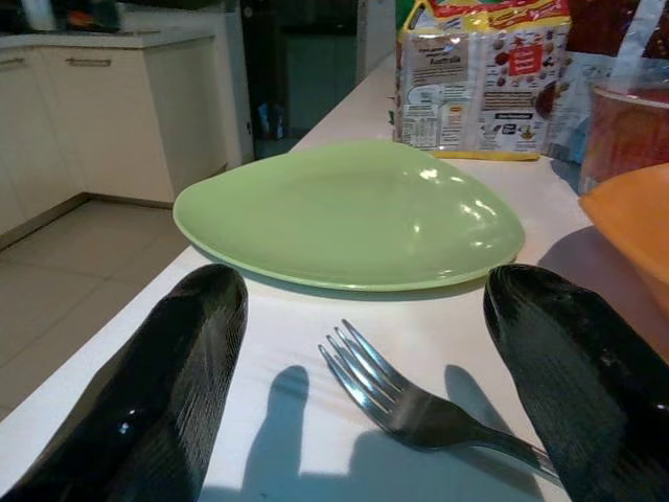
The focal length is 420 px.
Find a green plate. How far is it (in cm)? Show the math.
Location: (374, 214)
Edge pixels: (174, 215), (514, 215)
Apparent size = 514 - 174 = 340 px
Actual size: about 22.9 cm
Distance from the camera = focal length * actual size / apparent size = 420 * 22.9 / 340 = 28.3 cm
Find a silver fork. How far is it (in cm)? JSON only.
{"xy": [423, 420], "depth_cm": 15.3}
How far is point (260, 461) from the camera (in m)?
0.142
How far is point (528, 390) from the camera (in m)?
0.084
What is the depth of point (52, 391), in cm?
16.9
